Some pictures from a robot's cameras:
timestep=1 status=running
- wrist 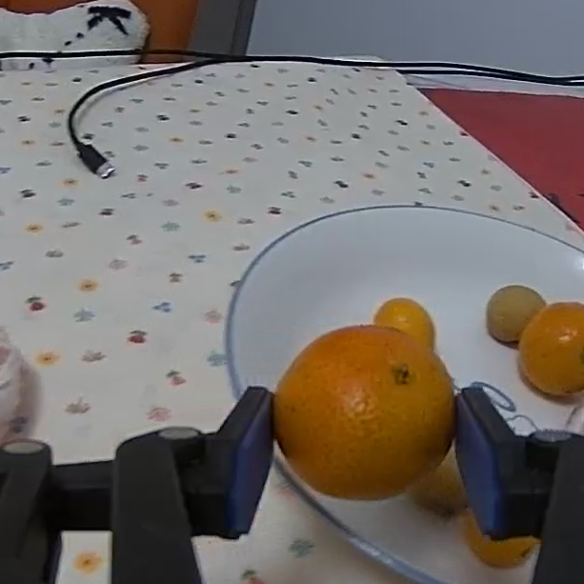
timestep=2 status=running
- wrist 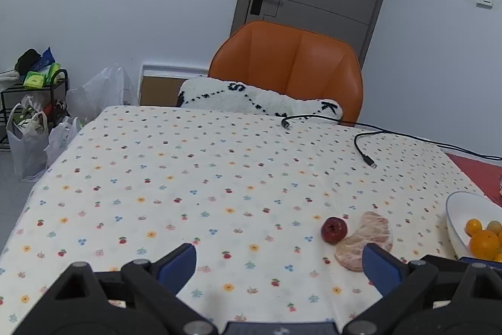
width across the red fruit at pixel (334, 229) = 2.7 centimeters.
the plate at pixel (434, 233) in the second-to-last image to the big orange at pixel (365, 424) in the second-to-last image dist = 19.5 centimeters.
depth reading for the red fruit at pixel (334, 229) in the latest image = 25.5 centimeters.
